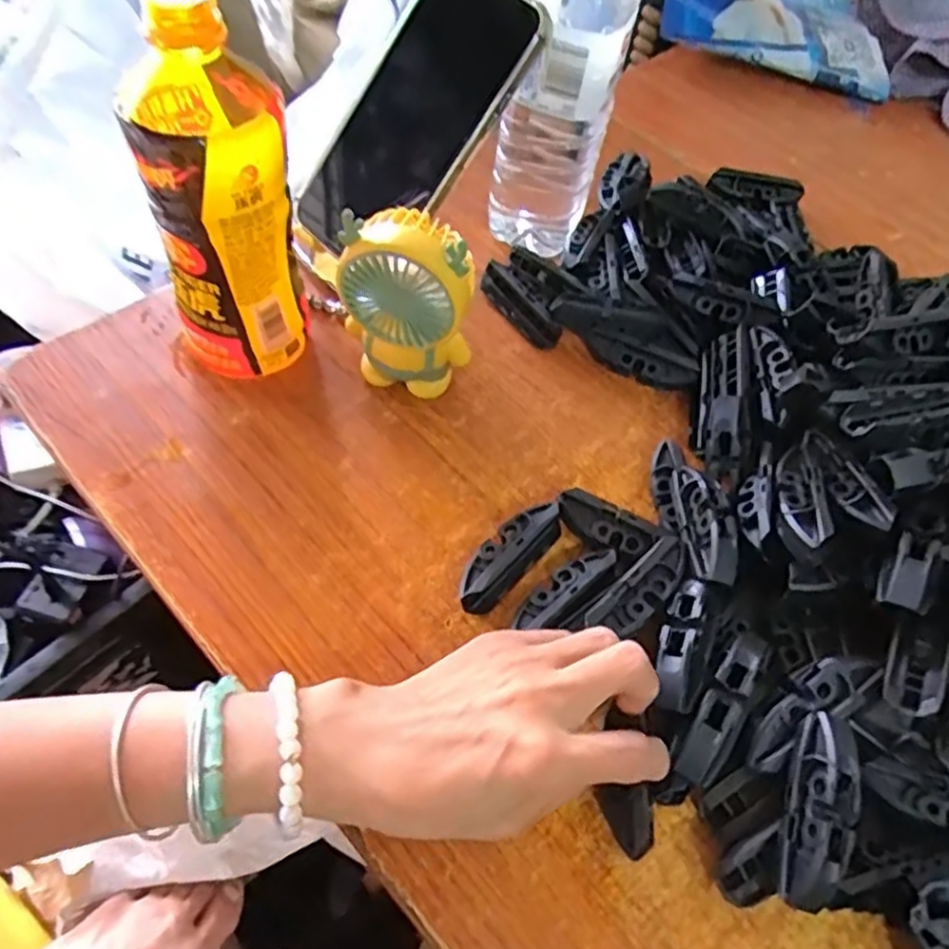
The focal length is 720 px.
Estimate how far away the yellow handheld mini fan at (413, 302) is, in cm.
38.7
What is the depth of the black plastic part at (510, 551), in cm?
36.1
